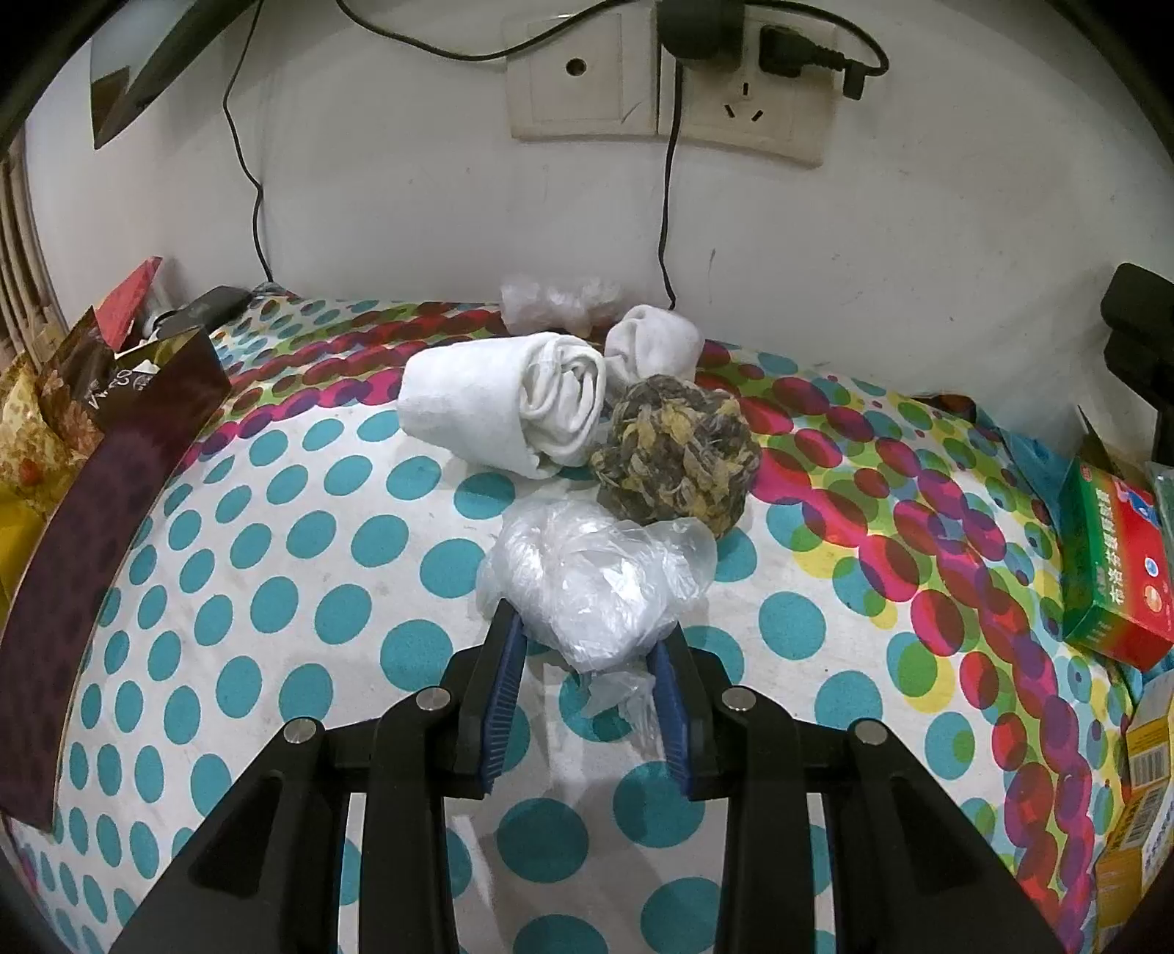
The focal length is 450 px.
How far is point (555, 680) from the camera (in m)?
0.126
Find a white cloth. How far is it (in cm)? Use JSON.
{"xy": [519, 405], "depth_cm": 13.6}
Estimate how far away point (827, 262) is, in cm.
19.3
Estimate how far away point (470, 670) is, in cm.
9.0
